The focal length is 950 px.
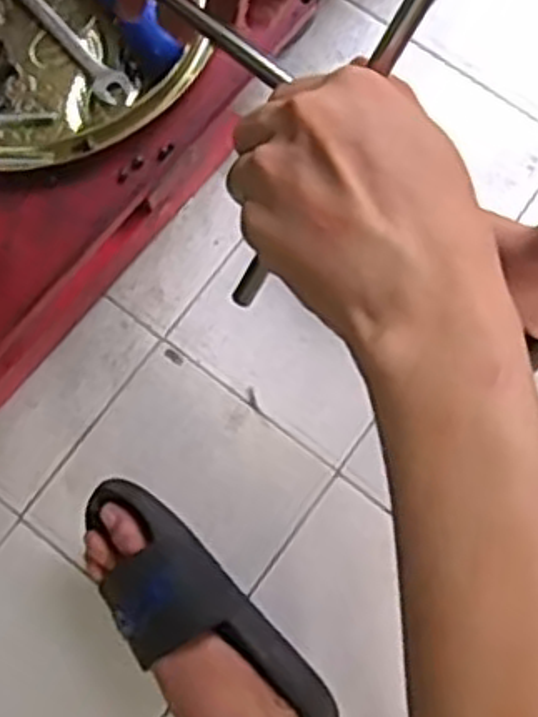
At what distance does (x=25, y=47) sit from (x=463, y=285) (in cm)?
39.4

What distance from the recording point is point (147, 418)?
87.0 cm

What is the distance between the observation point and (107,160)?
569mm

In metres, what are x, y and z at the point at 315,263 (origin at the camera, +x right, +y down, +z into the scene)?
(0.016, -0.033, 0.321)

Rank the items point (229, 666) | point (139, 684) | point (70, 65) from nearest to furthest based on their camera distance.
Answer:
point (70, 65) → point (229, 666) → point (139, 684)

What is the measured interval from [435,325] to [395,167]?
58 mm

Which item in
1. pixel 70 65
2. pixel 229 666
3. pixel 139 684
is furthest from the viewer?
pixel 139 684

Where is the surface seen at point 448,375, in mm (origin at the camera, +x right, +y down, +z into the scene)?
(55, 4, 296)

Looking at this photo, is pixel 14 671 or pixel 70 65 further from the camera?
pixel 14 671

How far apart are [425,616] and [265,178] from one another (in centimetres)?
15.1

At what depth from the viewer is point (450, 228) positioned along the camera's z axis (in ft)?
1.041

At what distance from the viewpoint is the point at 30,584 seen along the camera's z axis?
33.22 inches

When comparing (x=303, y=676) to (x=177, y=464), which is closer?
(x=303, y=676)

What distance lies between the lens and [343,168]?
317mm

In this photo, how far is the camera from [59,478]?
854 millimetres

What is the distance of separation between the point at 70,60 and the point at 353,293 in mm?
351

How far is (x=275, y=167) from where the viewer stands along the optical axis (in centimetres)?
32.7

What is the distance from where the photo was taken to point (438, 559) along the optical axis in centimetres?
28.8

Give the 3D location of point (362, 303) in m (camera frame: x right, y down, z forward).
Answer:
(0.031, -0.019, 0.314)

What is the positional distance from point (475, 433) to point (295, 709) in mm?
541

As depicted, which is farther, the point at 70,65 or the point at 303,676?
the point at 303,676

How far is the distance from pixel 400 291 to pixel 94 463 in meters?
0.595

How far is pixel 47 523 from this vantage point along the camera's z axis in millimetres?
849
